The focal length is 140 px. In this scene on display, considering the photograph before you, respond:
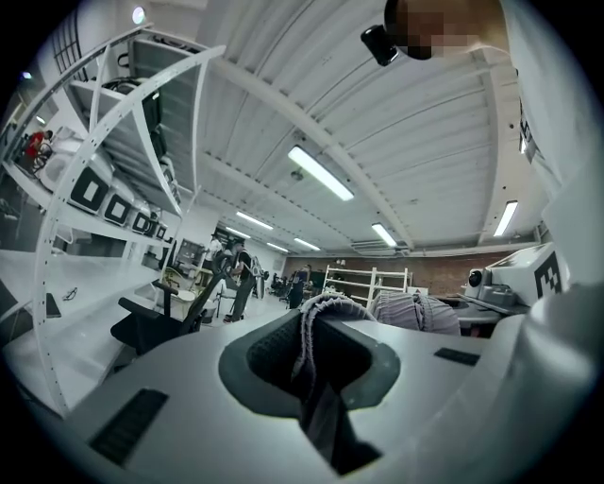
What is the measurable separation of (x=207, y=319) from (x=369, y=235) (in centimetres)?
449.6

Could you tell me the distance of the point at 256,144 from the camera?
203.5cm

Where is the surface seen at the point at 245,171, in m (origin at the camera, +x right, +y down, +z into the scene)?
(-1.250, -1.489, 2.794)

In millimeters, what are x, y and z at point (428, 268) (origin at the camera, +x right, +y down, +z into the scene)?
(3704, 848, 3383)

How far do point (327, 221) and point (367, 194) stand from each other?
187.6 centimetres

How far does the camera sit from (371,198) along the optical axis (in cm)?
233.6

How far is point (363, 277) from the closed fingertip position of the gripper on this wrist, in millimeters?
5205

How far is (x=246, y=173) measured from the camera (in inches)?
112.19

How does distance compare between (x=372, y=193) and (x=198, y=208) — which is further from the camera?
(x=198, y=208)

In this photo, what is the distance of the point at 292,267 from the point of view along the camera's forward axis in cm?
583.0

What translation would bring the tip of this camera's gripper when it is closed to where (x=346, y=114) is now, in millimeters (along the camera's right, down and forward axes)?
(491, -1503, 1188)

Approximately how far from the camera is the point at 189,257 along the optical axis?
14.413 feet

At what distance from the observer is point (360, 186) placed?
2134mm

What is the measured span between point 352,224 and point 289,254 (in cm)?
324.7

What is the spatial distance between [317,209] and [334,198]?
28.98 inches

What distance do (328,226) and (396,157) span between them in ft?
9.391

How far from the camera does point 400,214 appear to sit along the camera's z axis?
9.018 ft

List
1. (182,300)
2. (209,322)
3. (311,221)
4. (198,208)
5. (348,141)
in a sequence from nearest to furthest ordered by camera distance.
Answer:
(182,300) < (348,141) < (209,322) < (311,221) < (198,208)

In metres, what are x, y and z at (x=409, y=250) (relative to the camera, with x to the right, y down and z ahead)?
(3.213, 0.298, 3.771)

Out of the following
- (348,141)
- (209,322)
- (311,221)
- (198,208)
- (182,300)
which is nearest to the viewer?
(182,300)

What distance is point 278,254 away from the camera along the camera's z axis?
586.4cm

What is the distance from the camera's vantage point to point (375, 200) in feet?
7.678

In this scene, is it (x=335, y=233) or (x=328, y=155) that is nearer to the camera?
(x=328, y=155)

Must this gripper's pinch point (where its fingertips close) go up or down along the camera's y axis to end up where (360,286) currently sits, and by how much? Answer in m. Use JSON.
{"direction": "down", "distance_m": 1.562}

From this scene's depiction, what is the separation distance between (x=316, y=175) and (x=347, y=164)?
1.544 feet

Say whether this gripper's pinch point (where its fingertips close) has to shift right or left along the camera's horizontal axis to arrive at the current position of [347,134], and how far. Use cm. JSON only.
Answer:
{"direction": "right", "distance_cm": 55.8}

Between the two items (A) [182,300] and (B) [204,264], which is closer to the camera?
(A) [182,300]
